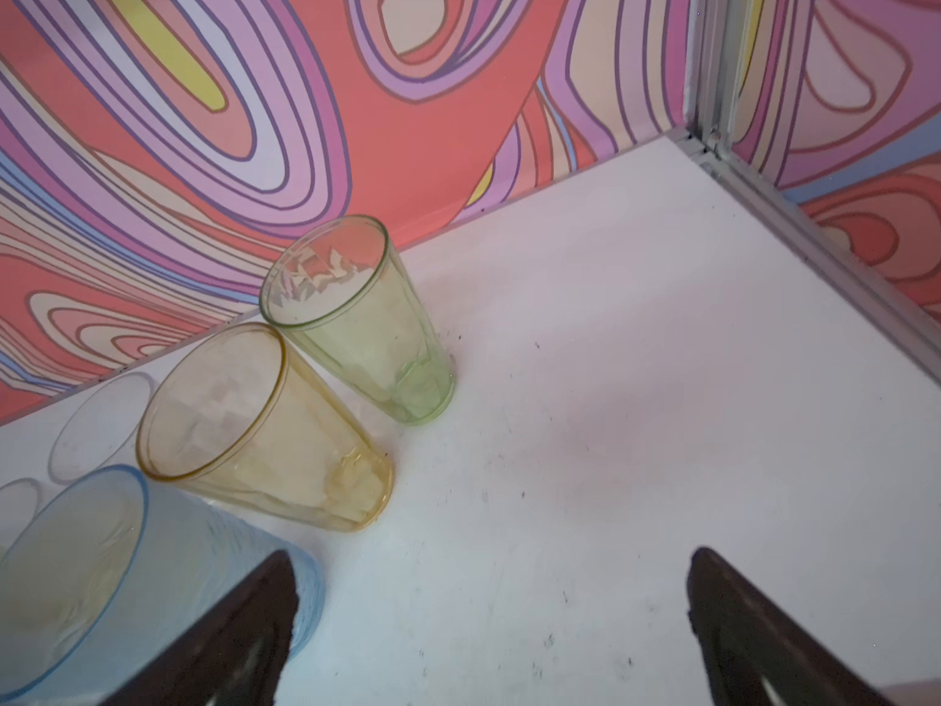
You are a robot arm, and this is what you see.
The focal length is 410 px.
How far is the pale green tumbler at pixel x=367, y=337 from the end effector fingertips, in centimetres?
16.1 centimeters.

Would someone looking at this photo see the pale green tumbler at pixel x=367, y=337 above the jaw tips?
Yes.

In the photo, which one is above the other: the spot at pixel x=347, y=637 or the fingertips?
The fingertips.

